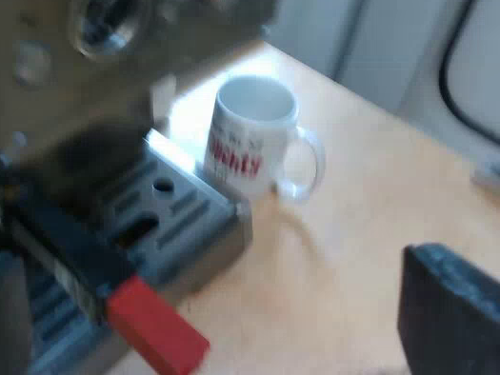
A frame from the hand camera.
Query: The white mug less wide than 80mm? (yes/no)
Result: No.
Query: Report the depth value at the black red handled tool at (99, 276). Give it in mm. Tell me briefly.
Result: Estimated at 258mm.
